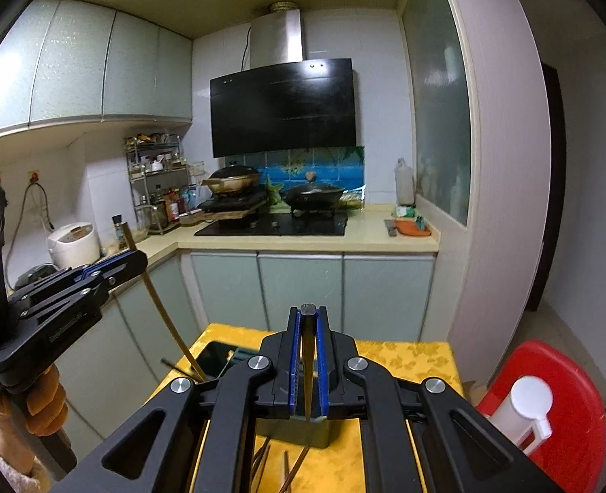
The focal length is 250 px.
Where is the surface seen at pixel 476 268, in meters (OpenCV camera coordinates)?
(0.526, 0.061, 0.623)

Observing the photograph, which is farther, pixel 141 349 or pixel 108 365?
pixel 141 349

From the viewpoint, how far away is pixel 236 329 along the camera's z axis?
0.661m

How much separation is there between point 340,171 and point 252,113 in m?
0.616

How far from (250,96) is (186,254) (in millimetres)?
936

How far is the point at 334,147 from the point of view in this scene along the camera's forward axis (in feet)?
4.501

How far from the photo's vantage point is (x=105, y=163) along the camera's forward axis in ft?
3.227

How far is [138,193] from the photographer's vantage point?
1249mm

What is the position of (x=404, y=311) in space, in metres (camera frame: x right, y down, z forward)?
(0.456, 0.291, 1.026)

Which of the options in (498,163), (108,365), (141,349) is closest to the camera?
(498,163)

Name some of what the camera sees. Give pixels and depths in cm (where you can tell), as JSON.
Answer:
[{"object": "red stool", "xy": [558, 398]}, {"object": "kitchen counter", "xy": [310, 241], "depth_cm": 100.5}, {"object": "white jug", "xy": [520, 410]}, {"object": "dark chopstick", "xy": [308, 353]}]

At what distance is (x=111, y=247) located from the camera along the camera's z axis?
101.1 cm

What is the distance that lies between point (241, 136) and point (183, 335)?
115.4 cm

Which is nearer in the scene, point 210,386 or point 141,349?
point 210,386

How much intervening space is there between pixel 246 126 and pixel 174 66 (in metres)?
0.725

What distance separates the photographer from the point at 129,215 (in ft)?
3.950

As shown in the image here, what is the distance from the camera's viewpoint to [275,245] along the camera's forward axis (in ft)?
3.389

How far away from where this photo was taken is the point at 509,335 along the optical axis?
66.9 centimetres
